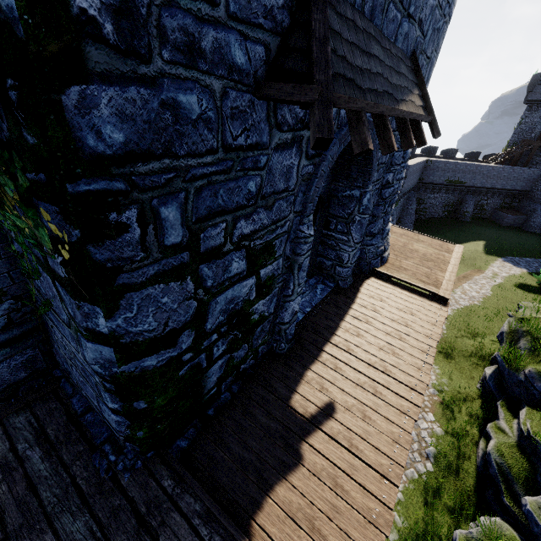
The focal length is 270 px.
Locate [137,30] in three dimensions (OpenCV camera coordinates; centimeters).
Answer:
(-84, -152, 171)

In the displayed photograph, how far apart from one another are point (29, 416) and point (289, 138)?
5546 mm

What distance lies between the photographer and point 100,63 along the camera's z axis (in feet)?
5.35

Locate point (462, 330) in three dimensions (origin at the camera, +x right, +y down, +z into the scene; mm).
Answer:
(11131, 3498, 15656)

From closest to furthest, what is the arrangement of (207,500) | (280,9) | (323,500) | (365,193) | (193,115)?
(193,115) → (280,9) → (207,500) → (323,500) → (365,193)

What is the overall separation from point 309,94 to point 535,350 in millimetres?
13655

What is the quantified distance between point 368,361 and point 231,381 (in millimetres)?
2998

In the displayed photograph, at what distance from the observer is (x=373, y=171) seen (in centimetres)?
645

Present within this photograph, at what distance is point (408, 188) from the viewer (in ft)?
93.6

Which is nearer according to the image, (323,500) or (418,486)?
(323,500)

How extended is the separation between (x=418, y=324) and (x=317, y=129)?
21.3 ft

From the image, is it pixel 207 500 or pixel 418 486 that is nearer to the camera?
pixel 207 500

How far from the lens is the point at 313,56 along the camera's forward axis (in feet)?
8.04

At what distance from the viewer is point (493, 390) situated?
36.2 feet

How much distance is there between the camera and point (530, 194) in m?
35.4

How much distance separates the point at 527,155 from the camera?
1411 inches

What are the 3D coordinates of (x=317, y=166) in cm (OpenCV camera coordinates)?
(74, -164, 429)

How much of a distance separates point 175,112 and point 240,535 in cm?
452

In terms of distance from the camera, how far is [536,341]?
10195mm

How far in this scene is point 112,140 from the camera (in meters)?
1.85

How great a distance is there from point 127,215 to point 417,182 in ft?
118

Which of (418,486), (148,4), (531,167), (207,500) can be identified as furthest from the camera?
(531,167)

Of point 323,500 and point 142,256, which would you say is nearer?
point 142,256
